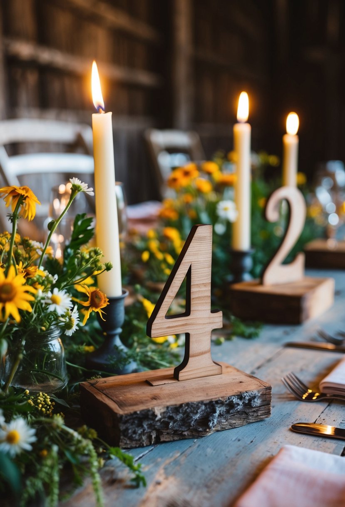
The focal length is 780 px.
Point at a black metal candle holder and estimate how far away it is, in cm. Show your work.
Location: (111, 340)
Opposite edges: (109, 372), (122, 289)
Size in pixels = sqrt((122 - 109)**2 + (372 - 289)**2) = 84 px
Physical size ~ 8.7 cm
Distance = focal length * physical size / size in pixels = 780 * 8.7 / 84 = 80.8 cm
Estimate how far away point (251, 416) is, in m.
0.73
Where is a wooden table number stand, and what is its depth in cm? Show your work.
Location: (185, 383)
Opposite edges: (148, 444), (211, 227)
Size in pixels = sqrt((211 - 148)**2 + (444 - 227)**2) = 226 px
Physical size ~ 21.1 cm
Distance = focal length * physical size / size in pixels = 780 * 21.1 / 226 = 72.8 cm
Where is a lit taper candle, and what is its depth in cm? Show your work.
Location: (105, 193)
Opposite edges: (93, 61), (112, 296)
Size in pixels = sqrt((112 - 93)**2 + (296 - 61)**2) = 236 px
Physical size ~ 23.7 cm
Distance = focal length * physical size / size in pixels = 780 * 23.7 / 236 = 78.3 cm
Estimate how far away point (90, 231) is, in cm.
80.9
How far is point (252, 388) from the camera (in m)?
0.73
